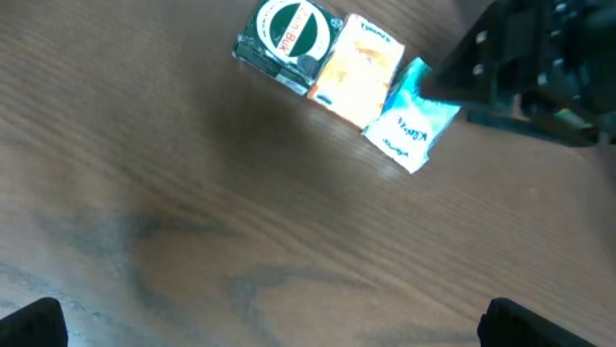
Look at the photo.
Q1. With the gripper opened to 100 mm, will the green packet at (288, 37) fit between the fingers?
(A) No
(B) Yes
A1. (B)

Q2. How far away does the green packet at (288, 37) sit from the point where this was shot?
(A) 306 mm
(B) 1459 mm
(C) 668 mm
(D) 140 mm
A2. (A)

